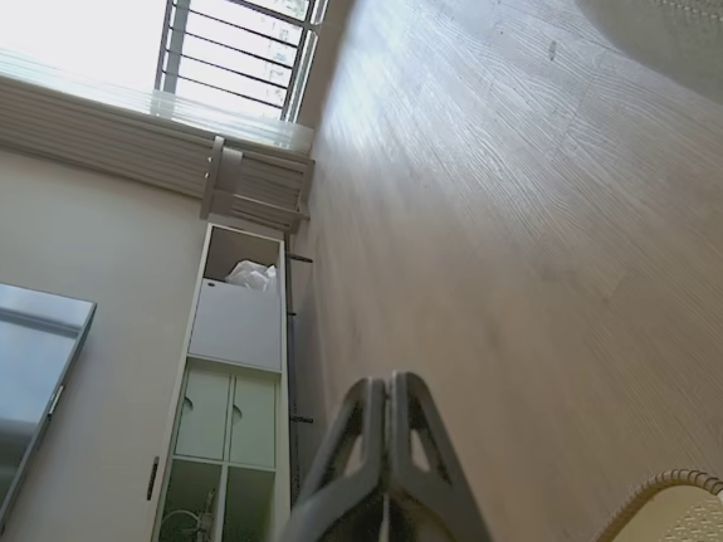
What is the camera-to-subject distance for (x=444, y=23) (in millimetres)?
1657

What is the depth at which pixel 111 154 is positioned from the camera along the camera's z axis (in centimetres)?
333.1

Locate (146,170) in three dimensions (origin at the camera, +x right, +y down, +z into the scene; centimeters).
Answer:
(-114.4, -53.4, 338.0)

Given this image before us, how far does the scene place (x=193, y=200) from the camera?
3475 mm

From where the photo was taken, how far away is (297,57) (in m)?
3.457

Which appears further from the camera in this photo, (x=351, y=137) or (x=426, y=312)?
(x=351, y=137)

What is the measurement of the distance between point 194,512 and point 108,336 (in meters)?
0.980

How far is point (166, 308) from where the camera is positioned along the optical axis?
2642 mm

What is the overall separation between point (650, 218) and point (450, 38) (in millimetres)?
1018

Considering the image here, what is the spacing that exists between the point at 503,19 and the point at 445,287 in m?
0.563

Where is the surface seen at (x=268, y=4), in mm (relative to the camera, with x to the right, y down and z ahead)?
(-486, -1401, 3334)

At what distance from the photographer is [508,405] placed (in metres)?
0.949

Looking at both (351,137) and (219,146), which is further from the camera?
(219,146)

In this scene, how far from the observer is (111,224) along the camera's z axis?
3.056 m

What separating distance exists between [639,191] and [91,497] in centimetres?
170.9

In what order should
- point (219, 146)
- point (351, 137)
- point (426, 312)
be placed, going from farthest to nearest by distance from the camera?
point (219, 146) > point (351, 137) > point (426, 312)

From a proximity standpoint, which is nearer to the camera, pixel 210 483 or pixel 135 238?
pixel 210 483

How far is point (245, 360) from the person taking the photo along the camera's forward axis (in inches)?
77.34

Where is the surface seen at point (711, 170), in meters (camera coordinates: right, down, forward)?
(0.372, -0.107, 0.651)

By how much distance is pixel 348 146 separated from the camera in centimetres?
255.5

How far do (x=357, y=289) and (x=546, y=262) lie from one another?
42.46 inches

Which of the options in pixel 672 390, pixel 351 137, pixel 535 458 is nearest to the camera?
pixel 672 390

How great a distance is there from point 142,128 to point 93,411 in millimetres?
1715
